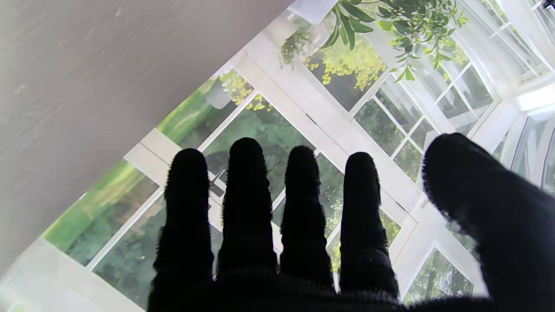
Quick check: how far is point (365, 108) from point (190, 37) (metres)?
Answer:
0.49 metres.
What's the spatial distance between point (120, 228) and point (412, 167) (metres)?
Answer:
0.76 metres.
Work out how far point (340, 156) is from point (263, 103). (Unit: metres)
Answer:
0.25 metres.
